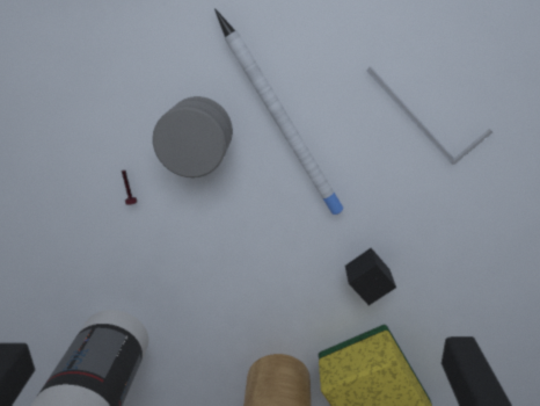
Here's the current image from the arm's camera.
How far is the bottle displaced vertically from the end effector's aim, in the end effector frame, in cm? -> Down: 13 cm
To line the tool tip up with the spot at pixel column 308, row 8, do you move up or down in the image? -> Up
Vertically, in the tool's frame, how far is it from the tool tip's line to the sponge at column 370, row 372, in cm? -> Down: 15 cm
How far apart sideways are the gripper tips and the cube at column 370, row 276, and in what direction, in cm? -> Right: 6 cm
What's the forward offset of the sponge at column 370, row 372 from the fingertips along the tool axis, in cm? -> 14 cm
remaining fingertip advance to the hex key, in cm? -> 18 cm
